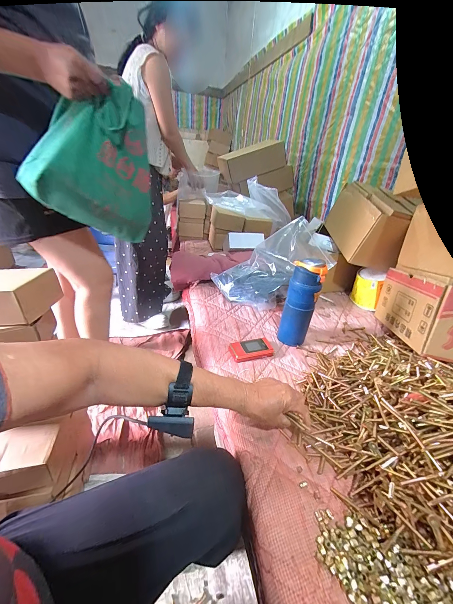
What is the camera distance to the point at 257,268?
79.3 cm

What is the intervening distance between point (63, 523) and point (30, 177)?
2.119 ft

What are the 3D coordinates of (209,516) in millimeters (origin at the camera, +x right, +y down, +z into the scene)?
(-23, 286, 327)

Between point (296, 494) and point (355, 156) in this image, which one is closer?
point (296, 494)

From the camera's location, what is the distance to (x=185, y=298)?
86.1 centimetres

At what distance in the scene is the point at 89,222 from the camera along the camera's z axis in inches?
25.54

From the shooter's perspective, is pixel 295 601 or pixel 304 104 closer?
pixel 295 601

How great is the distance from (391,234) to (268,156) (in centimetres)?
107.5

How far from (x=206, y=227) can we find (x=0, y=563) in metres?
1.233

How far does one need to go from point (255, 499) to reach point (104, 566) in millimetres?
200

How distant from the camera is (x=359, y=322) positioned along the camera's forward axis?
2.536 ft

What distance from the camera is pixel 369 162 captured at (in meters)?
1.204

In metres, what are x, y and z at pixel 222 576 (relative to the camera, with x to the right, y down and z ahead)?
(-0.009, 0.679, 0.606)

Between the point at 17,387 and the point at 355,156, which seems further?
the point at 355,156

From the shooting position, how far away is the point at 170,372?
363 mm

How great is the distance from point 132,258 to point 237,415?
95.6cm

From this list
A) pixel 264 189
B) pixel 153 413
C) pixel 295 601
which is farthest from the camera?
pixel 264 189

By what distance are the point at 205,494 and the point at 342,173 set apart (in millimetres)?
1581

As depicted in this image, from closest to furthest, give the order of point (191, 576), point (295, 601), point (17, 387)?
1. point (17, 387)
2. point (295, 601)
3. point (191, 576)

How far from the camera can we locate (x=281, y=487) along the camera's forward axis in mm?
362

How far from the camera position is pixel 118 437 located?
865 millimetres

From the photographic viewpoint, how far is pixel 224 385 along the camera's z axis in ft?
1.275

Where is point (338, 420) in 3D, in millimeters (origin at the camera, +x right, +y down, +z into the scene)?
(204, 216, 447)
